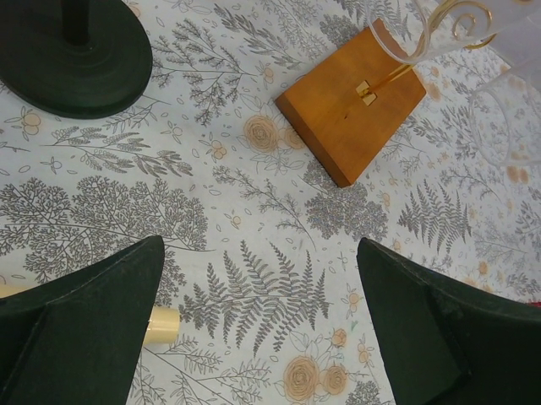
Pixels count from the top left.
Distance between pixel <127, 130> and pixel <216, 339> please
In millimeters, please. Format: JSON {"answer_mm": 188}
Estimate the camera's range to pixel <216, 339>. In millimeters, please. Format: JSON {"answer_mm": 276}
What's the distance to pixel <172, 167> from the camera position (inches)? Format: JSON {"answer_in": 11.1}
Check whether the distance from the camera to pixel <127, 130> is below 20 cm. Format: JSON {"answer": false}
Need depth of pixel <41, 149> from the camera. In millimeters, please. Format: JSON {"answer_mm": 239}
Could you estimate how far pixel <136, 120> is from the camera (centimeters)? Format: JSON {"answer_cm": 27.5}
